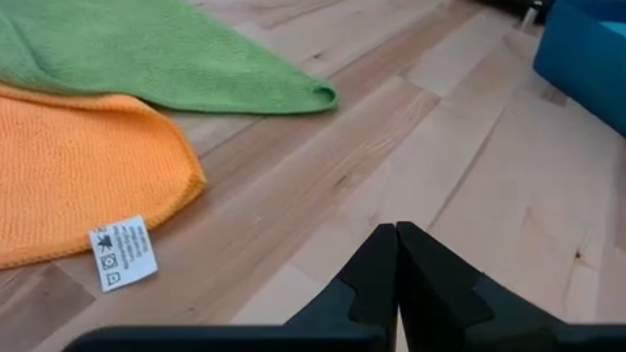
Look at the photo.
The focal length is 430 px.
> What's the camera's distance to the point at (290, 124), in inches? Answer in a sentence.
Looking through the camera, the point at (290, 124) is about 10.5 inches away.
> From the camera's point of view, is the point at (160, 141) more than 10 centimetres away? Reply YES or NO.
YES.
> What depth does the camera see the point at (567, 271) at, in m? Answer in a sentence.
The distance from the camera to the point at (567, 271) is 0.212 metres.
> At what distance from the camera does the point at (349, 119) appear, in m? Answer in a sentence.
Relative to the camera, the point at (349, 119) sits at a depth of 0.281 metres.
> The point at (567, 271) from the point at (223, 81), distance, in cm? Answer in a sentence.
The point at (567, 271) and the point at (223, 81) sit about 23.1 centimetres from each other.
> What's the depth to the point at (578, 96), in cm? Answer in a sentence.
The range from the camera to the point at (578, 96) is 36.2 centimetres.
